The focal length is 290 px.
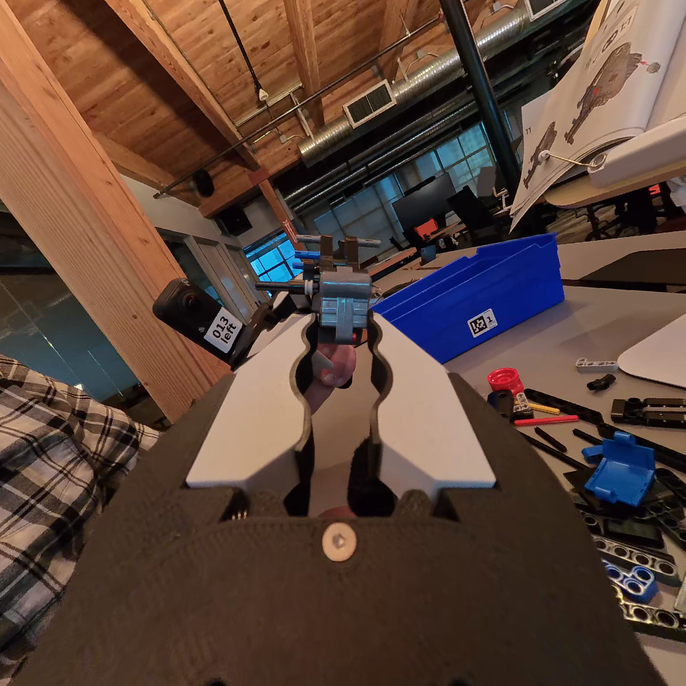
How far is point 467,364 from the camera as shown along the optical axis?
41.0 centimetres

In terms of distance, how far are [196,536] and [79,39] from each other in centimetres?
380.8

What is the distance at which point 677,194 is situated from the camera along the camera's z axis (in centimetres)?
20.7

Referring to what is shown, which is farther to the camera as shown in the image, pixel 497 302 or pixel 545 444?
pixel 497 302

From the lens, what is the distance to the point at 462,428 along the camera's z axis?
0.075 meters

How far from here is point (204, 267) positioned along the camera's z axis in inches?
166.67

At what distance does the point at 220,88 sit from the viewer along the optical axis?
3418mm

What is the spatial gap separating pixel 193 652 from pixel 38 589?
0.983ft

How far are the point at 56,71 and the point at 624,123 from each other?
3906 millimetres

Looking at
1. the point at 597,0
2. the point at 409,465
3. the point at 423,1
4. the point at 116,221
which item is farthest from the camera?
the point at 597,0

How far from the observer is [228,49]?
2.987m

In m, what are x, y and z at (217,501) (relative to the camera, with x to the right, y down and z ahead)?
(-0.026, 0.032, 0.059)

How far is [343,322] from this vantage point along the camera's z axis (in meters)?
0.134

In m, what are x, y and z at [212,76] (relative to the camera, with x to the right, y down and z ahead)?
(-1.451, -2.956, 3.198)

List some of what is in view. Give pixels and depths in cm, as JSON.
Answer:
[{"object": "red wheel hub", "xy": [504, 380], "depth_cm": 31.4}, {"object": "blue bin", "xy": [482, 308], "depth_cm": 42.3}]

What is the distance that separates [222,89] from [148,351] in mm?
4231

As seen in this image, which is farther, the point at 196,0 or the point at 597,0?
the point at 597,0

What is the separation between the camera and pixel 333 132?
420.6 centimetres
